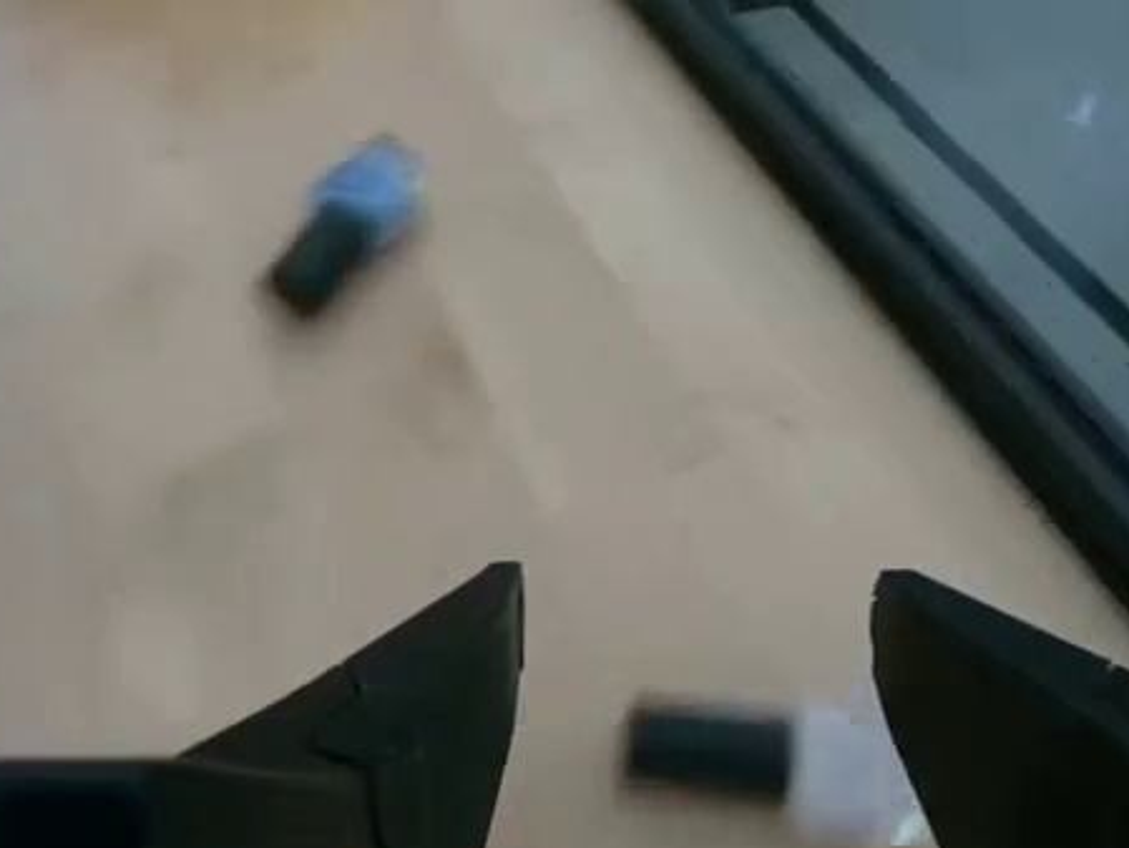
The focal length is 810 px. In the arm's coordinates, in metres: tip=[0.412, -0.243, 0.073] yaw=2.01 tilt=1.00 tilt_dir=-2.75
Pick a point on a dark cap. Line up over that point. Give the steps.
Dark cap: pixel (773, 748)
Where the gripper would land: (648, 724)
Gap right in the picture ≈ 0.023 m
Gap up in the picture ≈ -0.004 m
Picture right, in the arm's axes = (cos(yaw), sin(yaw)) = (cos(2.01), sin(2.01)) = (-0.425, 0.905)
Picture up, in the arm's axes = (-sin(yaw), cos(yaw)) = (-0.905, -0.425)
Move = gap right * picture right + gap up * picture up = 0.023 * (-0.425, 0.905) + (-0.004) * (-0.905, -0.425) = (-0.006, 0.023) m
Target = tip + move = (0.412, -0.243) + (-0.006, 0.023) = (0.406, -0.220) m
Length of the move = sqrt((-0.006)^2 + 0.023^2) = 0.024 m
Lined up already (within 0.02 m)? 0.024 >= 0.02, so no
